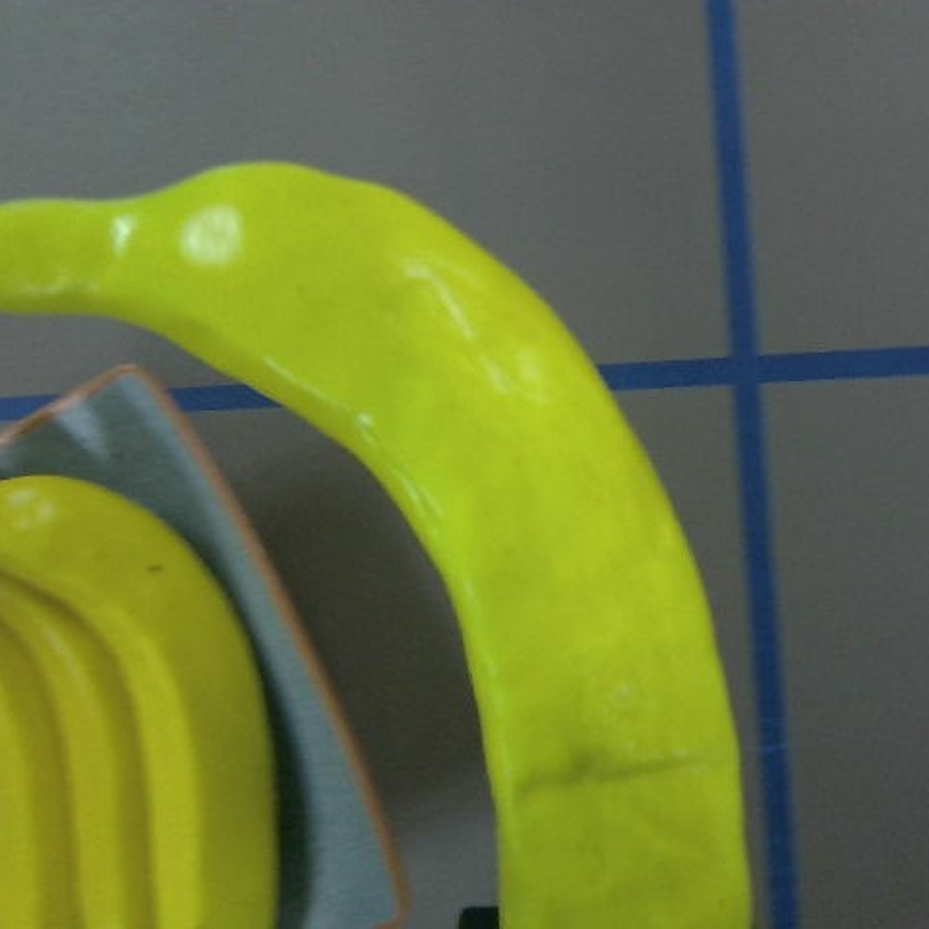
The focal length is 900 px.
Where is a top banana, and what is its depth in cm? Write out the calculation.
Location: (314, 285)
Edges: (157, 192), (745, 868)
Size in the image = sqrt((745 - 157)**2 + (868 - 192)**2) = 896 px
Real size ~ 12.0 cm
Depth = focal length * real size / size in the image = 900 * 12.0 / 896 = 12.1 cm
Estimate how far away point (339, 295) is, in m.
0.119
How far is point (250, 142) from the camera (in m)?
0.379
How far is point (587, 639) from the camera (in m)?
0.112
